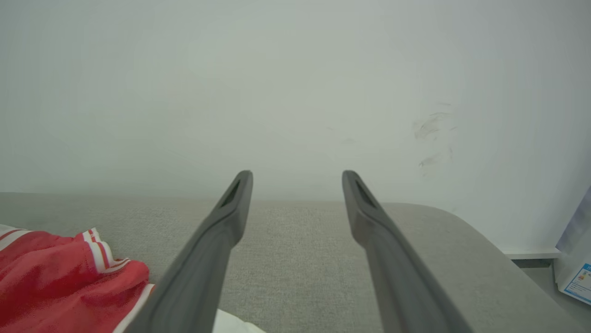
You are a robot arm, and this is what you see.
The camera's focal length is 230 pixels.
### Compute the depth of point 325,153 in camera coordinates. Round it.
58 centimeters from the camera.

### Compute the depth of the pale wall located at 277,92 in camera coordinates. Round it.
52 centimeters from the camera.

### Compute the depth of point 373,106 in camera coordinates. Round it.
53 centimeters from the camera.

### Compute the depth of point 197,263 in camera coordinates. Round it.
7 centimeters from the camera.

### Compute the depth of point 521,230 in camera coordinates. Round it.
67 centimeters from the camera.

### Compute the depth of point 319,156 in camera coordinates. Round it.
58 centimeters from the camera.

